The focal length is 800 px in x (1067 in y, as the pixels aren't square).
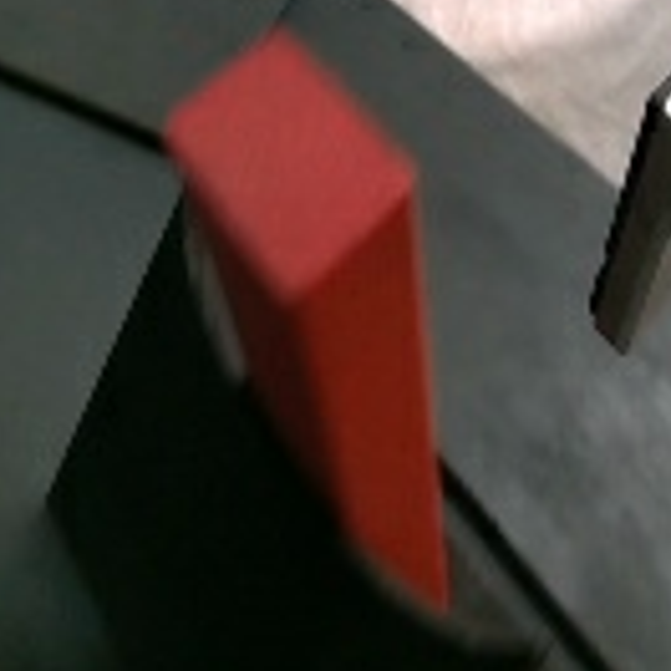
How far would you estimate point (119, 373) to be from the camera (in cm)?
21.0

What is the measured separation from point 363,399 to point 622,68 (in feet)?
1.671

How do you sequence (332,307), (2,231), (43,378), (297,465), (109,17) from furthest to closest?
(109,17) > (2,231) > (43,378) > (297,465) > (332,307)

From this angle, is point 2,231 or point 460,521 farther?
point 460,521

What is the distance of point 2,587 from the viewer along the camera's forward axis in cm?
19.1

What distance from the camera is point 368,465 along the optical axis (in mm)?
162

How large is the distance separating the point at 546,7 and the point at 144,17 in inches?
12.54

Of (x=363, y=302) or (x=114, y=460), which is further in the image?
(x=114, y=460)

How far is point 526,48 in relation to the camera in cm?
62.4

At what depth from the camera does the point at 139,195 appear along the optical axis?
1.446 feet

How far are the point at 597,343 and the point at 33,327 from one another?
294mm

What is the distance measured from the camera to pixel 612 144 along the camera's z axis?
58.4 centimetres

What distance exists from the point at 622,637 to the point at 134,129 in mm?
351

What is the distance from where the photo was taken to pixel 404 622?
0.156 meters

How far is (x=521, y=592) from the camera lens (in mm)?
375

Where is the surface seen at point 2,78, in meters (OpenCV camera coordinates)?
(-0.178, -0.103, 0.430)

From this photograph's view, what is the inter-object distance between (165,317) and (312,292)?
0.292ft

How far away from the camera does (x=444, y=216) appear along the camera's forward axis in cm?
49.0

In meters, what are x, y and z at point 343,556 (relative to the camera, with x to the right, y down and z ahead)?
(0.002, 0.034, 0.165)

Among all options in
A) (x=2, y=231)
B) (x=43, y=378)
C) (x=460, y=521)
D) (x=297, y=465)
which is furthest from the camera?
(x=460, y=521)

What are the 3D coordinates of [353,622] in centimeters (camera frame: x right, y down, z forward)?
(0.4, 4.3, 16.3)

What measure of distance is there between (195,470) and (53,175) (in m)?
0.233

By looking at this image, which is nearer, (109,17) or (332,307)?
(332,307)
